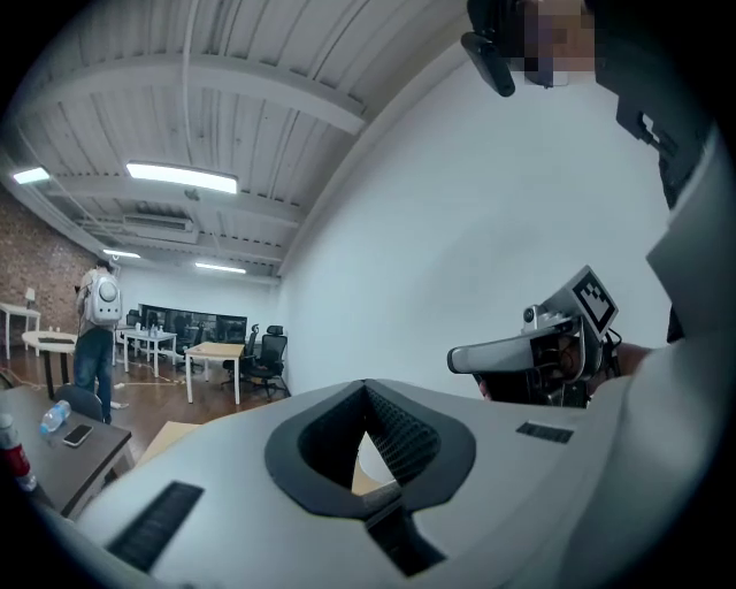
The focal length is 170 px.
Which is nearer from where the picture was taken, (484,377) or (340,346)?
(484,377)

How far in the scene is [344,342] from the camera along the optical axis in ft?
3.894

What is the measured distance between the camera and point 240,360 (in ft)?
8.376

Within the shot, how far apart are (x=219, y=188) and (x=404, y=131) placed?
5.280 feet

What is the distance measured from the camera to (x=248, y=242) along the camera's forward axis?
3455 millimetres

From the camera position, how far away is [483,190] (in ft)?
1.633

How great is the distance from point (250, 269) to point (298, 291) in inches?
113.53

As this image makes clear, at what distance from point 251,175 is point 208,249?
7.958 ft

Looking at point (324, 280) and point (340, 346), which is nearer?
point (340, 346)

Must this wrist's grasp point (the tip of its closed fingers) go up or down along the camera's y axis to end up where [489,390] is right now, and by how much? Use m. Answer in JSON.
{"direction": "down", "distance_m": 0.049}

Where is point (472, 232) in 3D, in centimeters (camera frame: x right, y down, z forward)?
(38.1, -20.0, 53.7)

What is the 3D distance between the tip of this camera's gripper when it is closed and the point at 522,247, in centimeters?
56.3

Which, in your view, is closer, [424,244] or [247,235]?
[424,244]

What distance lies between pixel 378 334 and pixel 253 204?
8.098ft

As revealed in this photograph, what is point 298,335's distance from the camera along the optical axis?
225.7 cm

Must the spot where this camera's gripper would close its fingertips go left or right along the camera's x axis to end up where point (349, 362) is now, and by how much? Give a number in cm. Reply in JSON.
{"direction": "left", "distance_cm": 10.5}

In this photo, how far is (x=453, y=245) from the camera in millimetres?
596

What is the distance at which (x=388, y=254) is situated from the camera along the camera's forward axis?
2.989 ft

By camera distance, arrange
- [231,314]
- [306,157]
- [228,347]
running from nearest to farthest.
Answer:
[306,157]
[228,347]
[231,314]

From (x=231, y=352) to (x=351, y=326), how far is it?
2.238 metres

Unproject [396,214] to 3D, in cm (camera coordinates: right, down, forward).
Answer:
(17.6, -40.7, 88.7)

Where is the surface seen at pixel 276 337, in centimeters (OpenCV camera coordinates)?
(-158.2, 87.5, 291.0)

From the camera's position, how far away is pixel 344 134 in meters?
1.349

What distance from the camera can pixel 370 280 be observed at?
3.335 feet

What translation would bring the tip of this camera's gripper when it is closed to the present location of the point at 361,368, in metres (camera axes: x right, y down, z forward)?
(-0.019, 0.419, 0.871)

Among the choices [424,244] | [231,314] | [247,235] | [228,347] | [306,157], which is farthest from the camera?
[231,314]

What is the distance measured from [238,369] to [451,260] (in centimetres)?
281.6
